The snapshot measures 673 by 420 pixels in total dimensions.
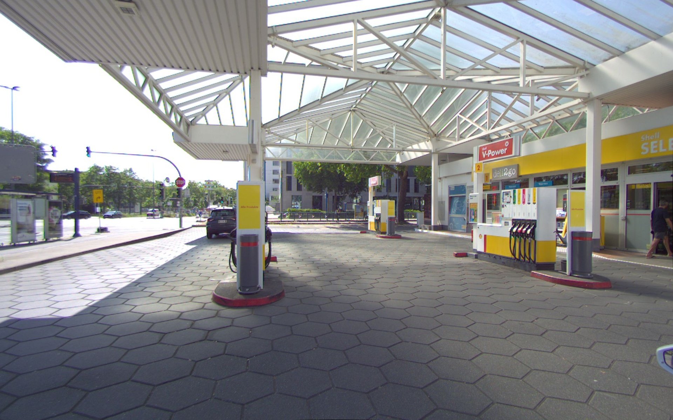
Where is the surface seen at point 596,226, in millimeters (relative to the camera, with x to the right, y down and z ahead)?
(8896, 456, 11925)

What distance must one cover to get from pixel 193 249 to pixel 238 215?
6.42 m

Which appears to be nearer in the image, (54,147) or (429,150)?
(429,150)

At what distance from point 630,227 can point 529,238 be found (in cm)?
565

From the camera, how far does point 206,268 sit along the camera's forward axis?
805 cm

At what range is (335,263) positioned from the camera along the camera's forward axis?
8876 mm

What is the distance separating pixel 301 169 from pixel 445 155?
4856 centimetres

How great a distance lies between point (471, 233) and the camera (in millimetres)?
10679

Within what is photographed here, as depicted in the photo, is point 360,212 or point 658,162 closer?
point 658,162

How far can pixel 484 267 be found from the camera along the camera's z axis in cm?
833

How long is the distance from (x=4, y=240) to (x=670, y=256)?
83.4 ft

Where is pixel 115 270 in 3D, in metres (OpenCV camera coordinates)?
(-4.96, 1.23, 7.67)

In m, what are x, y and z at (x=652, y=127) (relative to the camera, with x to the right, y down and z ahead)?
(9.22, -2.39, 10.14)

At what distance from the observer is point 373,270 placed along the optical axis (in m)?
8.03

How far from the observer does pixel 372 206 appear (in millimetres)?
19860

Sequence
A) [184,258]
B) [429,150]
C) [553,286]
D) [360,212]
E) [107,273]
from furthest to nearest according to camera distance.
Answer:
[360,212], [429,150], [184,258], [107,273], [553,286]

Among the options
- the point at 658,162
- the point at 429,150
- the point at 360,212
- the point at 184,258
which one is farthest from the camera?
the point at 360,212

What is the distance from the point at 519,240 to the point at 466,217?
7.91 ft

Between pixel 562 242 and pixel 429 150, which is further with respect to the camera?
pixel 429 150

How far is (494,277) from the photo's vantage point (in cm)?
722

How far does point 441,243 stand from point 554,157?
5.53m

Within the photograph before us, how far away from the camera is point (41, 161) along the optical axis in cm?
6430

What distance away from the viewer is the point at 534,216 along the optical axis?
8.00m
